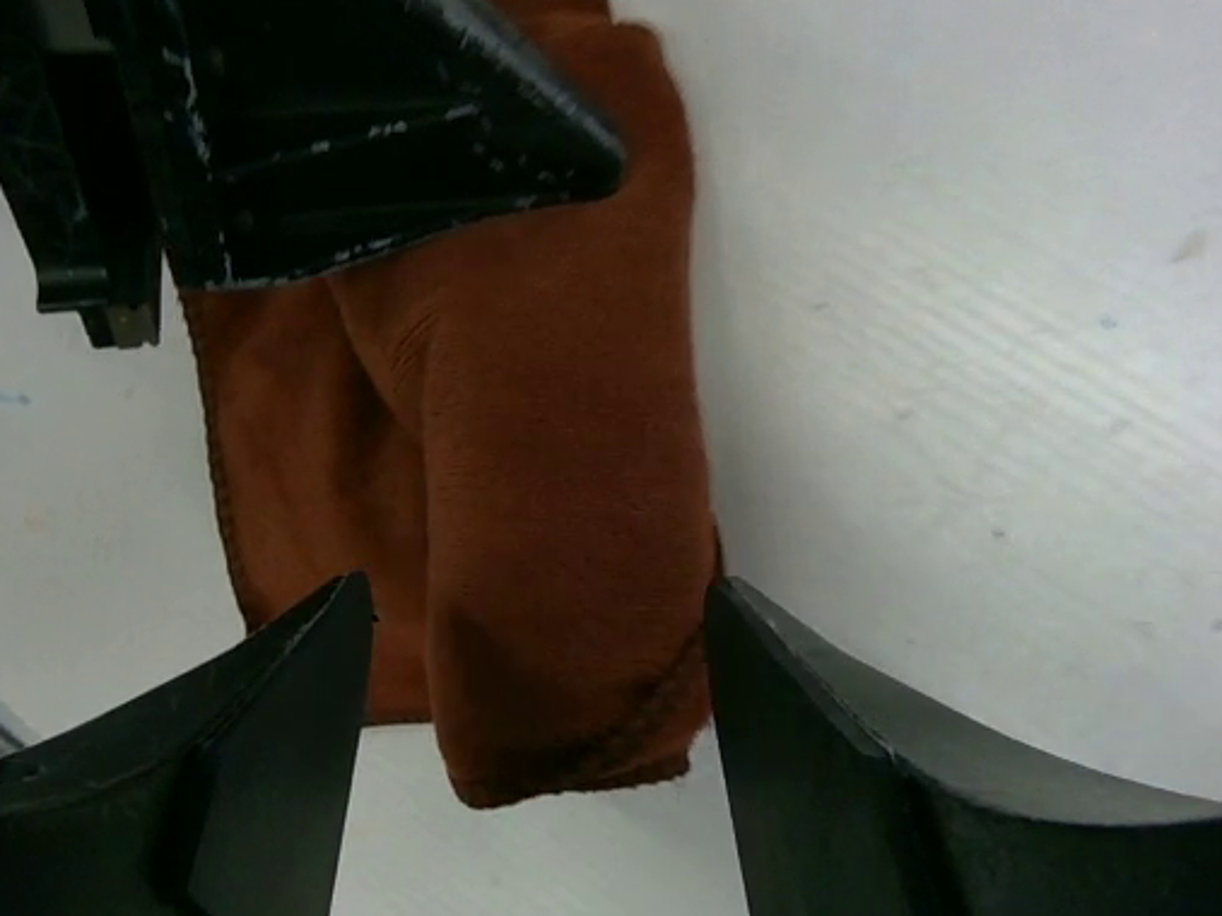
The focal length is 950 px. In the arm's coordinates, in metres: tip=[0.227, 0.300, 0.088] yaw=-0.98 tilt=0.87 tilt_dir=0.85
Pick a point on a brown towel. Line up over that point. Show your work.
Brown towel: pixel (459, 420)
Where the gripper would land: (572, 580)
Error right in the picture ≈ -0.023 m
Error up in the picture ≈ 0.029 m
Picture right, in the arm's axes = (cos(yaw), sin(yaw)) = (cos(-0.98), sin(-0.98)) = (0.557, -0.830)
Picture up, in the arm's axes = (-sin(yaw), cos(yaw)) = (0.830, 0.557)
Move = error right × picture right + error up × picture up = -0.023 × (0.557, -0.830) + 0.029 × (0.830, 0.557) = (0.011, 0.035) m
Target = tip + move = (0.227, 0.300) + (0.011, 0.035) = (0.238, 0.335) m
Length of the move = √(0.011² + 0.035²) = 0.037 m
Lined up already (within 0.02 m)? 0.037 ≥ 0.02, so no
